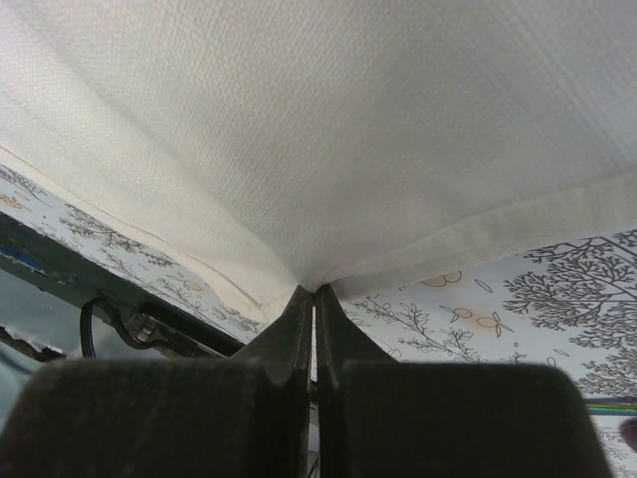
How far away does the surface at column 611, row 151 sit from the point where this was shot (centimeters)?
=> 7.3 centimeters
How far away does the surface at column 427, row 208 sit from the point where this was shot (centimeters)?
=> 10.2 centimeters
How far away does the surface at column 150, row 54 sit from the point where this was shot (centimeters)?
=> 8.9 centimeters
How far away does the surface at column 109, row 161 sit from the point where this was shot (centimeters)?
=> 13.0 centimeters
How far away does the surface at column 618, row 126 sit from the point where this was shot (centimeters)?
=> 6.9 centimeters
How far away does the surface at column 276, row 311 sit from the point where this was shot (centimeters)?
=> 17.9 centimeters
